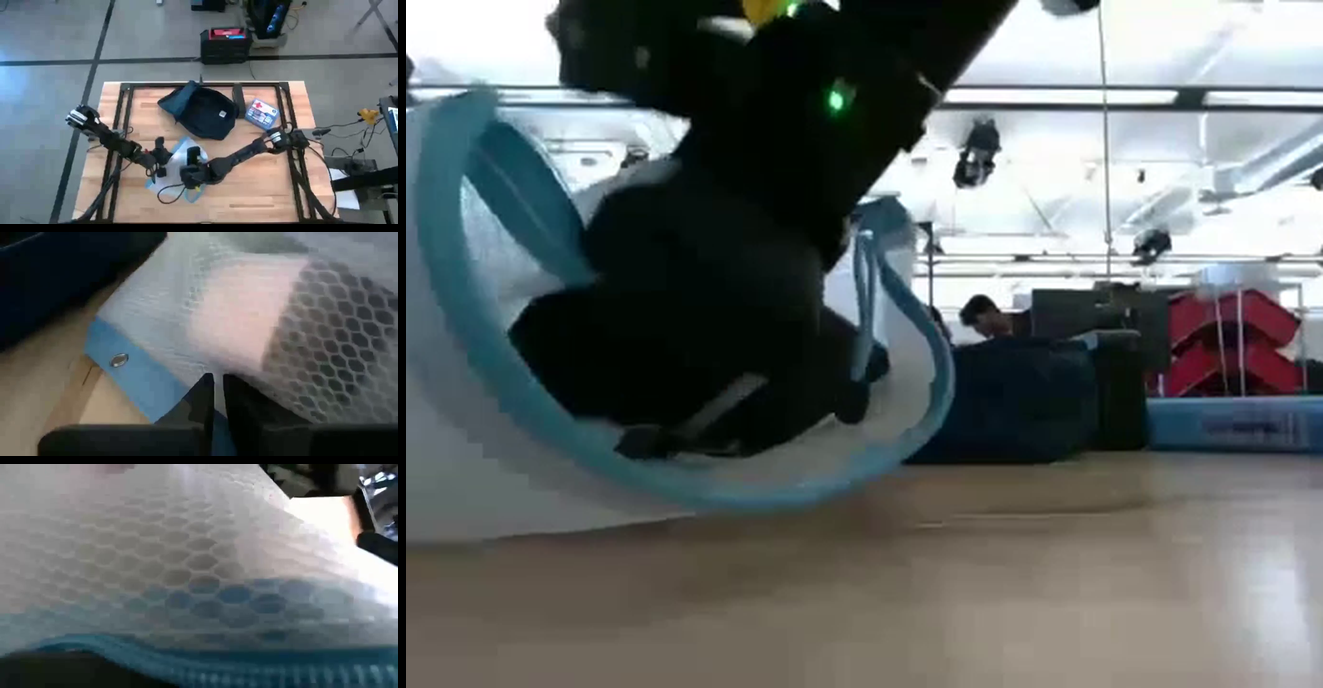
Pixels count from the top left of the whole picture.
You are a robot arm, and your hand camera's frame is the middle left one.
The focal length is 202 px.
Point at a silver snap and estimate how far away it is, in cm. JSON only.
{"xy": [119, 360], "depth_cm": 14.1}
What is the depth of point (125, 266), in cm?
23.2
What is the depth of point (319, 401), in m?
0.091
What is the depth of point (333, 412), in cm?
9.0
